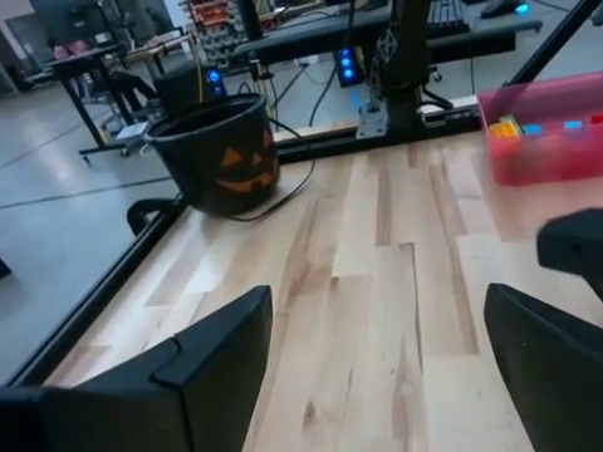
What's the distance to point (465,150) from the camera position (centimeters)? Roughly 57.6 cm
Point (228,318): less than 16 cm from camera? Yes
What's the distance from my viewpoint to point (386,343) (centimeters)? Roughly 32.8 cm
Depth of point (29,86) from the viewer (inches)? Roughly 212.5 in
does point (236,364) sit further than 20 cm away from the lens No
